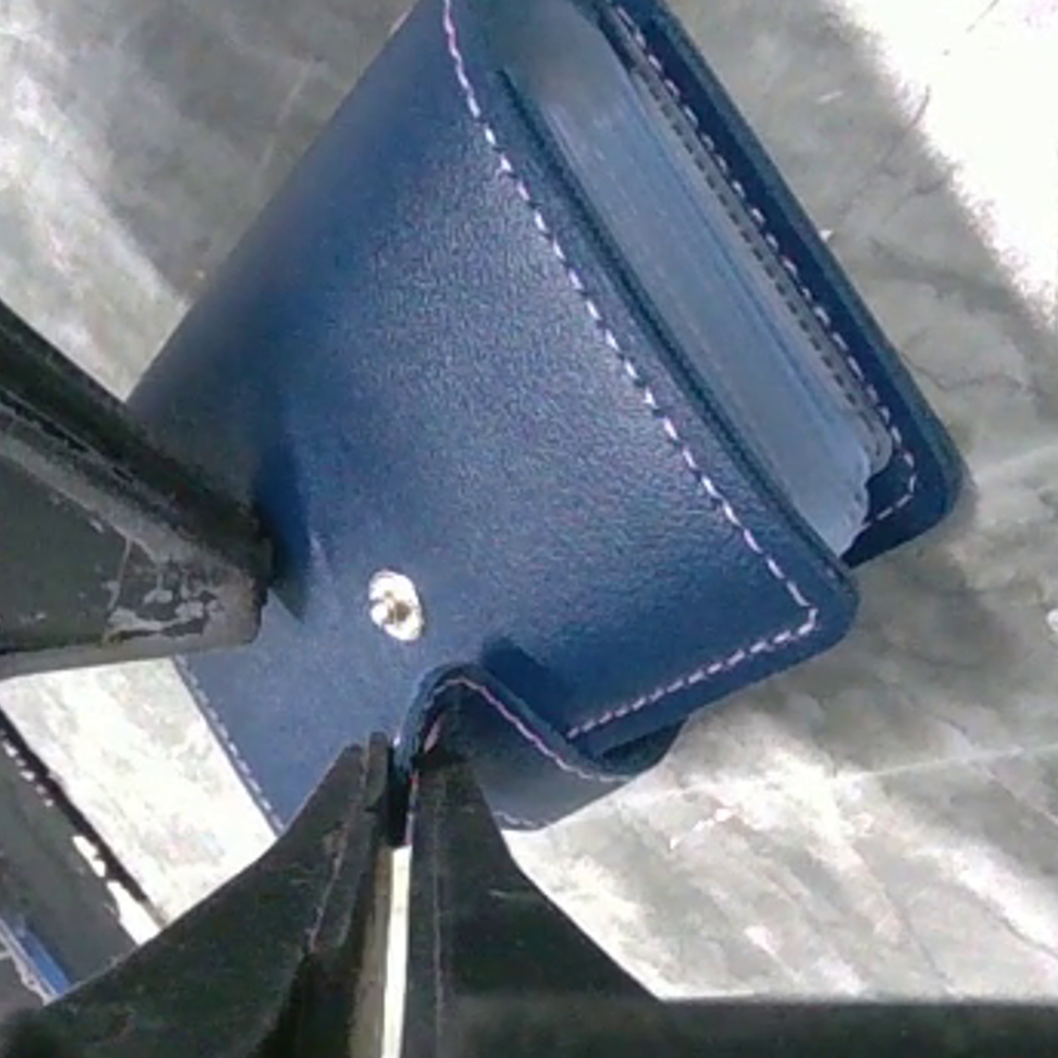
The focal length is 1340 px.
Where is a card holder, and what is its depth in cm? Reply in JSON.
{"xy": [527, 367], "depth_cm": 12.5}
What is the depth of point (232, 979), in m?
0.081
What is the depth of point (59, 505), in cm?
14.6
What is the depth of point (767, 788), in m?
0.165
